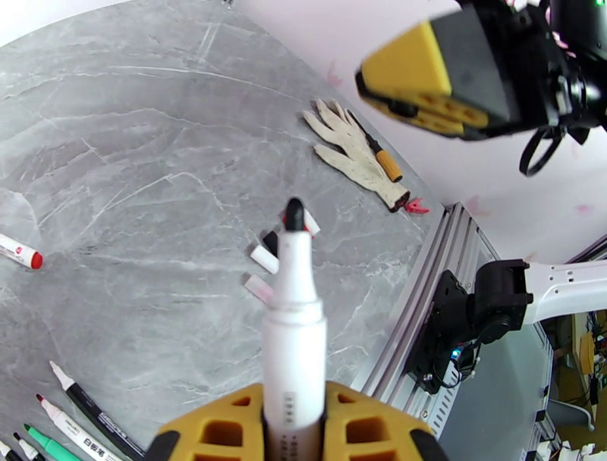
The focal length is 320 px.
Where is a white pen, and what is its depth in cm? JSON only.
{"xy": [294, 333], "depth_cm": 6.3}
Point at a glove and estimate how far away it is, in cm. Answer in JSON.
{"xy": [352, 156], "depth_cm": 45.8}
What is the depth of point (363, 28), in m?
0.506
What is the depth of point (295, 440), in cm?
6.3
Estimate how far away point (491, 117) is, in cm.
11.2
